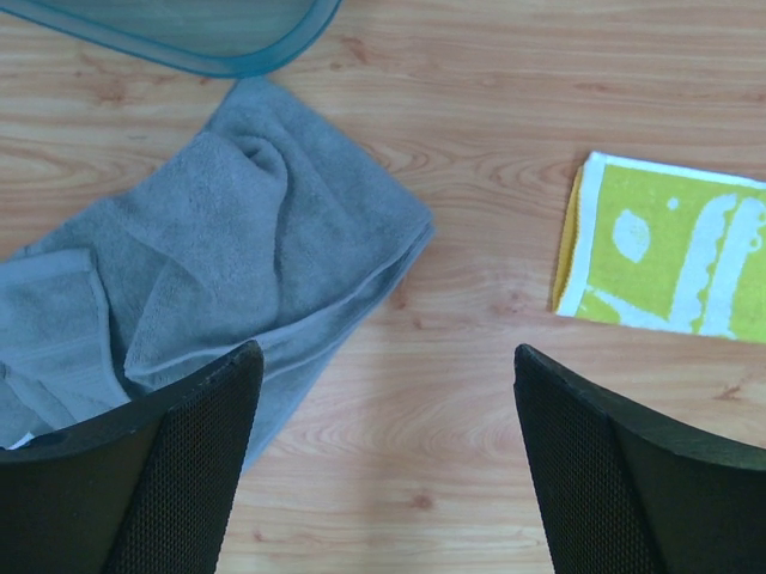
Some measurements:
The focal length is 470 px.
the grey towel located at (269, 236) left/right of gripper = Left.
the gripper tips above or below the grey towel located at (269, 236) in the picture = Below.
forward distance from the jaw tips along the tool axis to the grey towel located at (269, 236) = 13.3 centimetres.
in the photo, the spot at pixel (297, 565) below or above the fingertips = Below.
